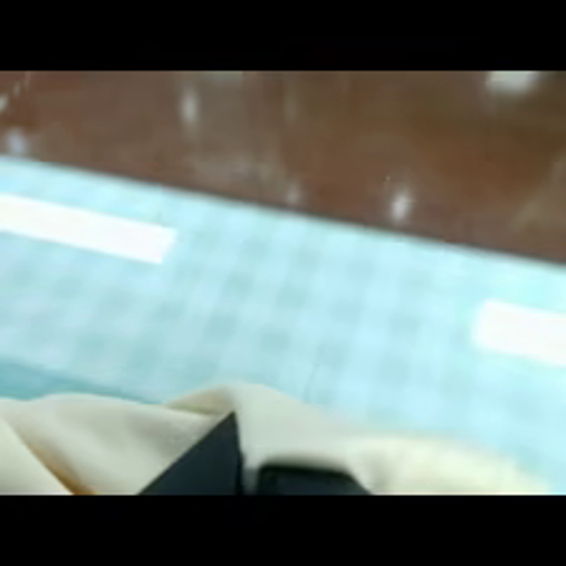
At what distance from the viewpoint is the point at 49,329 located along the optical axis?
0.811 m

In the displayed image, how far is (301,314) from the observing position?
0.794 metres

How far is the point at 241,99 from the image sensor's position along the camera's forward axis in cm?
105.9

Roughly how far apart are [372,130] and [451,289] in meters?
0.344

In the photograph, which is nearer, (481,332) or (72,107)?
(481,332)

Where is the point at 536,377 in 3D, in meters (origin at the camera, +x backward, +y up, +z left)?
(-0.720, -0.079, -0.361)

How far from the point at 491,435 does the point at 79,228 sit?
65.8 centimetres

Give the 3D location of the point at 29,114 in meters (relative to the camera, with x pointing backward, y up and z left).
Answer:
(-1.075, 0.370, 0.401)

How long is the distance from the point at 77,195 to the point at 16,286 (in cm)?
19.2

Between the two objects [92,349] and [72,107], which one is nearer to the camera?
[92,349]

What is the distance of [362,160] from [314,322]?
32.6 cm

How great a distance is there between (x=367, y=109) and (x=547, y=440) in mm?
629

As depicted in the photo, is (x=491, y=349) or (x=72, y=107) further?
(x=72, y=107)

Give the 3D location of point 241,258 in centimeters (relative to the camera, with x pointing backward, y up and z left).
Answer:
(-85.6, 8.2, 0.7)

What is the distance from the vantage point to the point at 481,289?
0.799 m

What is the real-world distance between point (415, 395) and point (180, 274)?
36.9 centimetres

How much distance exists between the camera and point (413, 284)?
2.660 ft

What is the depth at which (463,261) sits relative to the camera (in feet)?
2.711

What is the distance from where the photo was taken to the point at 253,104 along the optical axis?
1.047 m

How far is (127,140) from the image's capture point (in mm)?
1018

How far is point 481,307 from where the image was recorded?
2.566 feet
